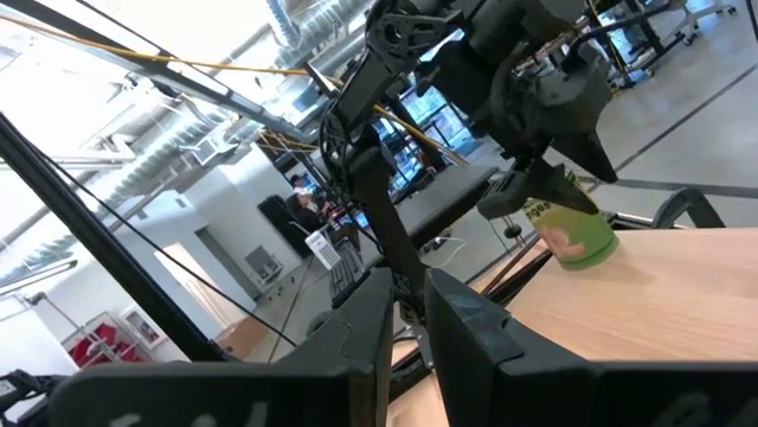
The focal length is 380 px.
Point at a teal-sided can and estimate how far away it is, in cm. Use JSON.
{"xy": [580, 237], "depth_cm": 40.6}
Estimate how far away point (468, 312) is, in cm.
7.6
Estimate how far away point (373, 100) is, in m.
0.442
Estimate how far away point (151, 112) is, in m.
4.112
